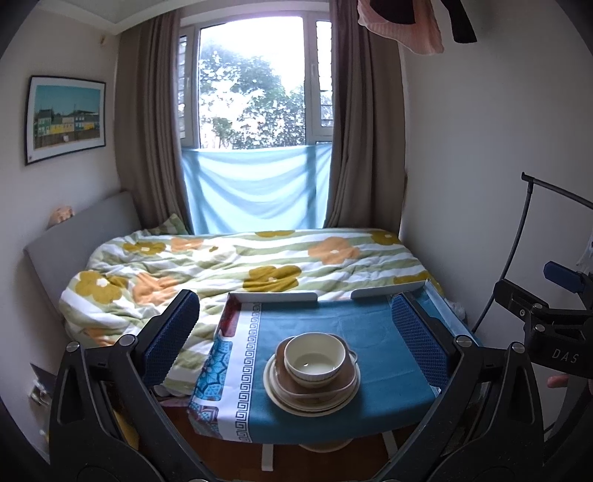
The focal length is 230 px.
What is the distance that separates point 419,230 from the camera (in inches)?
52.46

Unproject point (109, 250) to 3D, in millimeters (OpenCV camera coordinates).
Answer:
(-1108, 138, 1006)

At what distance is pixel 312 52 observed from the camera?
1404 mm

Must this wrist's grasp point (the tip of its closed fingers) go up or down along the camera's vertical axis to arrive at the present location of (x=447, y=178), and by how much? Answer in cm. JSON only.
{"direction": "up", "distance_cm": 29.1}

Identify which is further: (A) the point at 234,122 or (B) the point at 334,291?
(A) the point at 234,122

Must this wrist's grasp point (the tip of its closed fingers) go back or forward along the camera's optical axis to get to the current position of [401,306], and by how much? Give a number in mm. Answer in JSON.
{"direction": "back", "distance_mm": 26}

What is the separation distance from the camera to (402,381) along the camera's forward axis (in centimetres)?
38.1

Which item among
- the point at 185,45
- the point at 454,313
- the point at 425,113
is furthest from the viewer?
the point at 185,45

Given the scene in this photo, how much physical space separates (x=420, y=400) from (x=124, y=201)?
1.988m

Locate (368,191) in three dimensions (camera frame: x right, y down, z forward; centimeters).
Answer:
(51.7, -25.8, 159.3)

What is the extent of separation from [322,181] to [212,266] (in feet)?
3.428

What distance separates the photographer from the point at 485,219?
0.746m

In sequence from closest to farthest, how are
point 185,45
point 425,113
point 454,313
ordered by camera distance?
point 454,313, point 425,113, point 185,45

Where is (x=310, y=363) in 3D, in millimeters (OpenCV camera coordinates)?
(27, 281, 409)

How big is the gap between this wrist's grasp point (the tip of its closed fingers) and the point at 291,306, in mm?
562

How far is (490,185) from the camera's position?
0.701 metres

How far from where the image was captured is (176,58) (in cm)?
119.5

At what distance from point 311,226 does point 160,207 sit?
4.107ft

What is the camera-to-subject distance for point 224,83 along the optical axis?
1475 mm

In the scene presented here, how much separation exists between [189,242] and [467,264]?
164.6 cm

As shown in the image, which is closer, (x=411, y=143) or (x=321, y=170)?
(x=411, y=143)

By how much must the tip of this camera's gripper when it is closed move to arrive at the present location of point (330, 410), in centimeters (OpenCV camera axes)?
(6.2, 30.0, 18.5)

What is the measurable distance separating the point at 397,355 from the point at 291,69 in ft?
6.114

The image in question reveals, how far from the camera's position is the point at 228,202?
1765 mm

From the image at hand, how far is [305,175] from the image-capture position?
173.8cm

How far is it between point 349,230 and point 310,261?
463mm

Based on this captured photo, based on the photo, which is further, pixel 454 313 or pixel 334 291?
pixel 334 291
